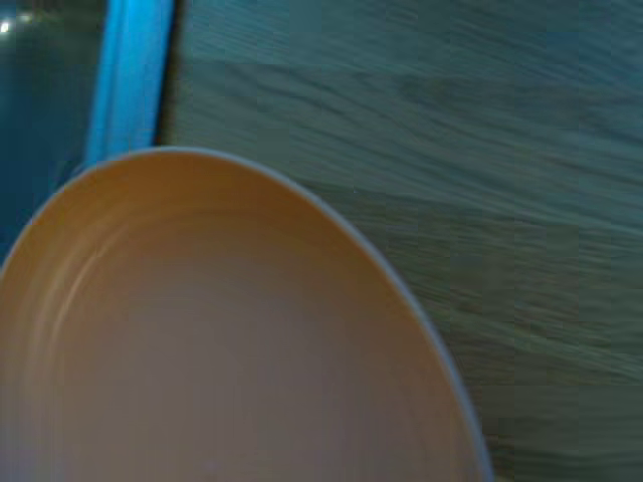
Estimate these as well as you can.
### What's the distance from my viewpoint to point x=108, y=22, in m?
0.321 m

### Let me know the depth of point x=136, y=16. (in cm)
31.3 cm

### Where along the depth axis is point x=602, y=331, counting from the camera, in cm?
21.9 cm

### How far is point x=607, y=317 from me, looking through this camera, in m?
0.219 m

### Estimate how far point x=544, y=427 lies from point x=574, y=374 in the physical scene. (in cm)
2.3 cm

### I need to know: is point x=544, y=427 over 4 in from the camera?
yes

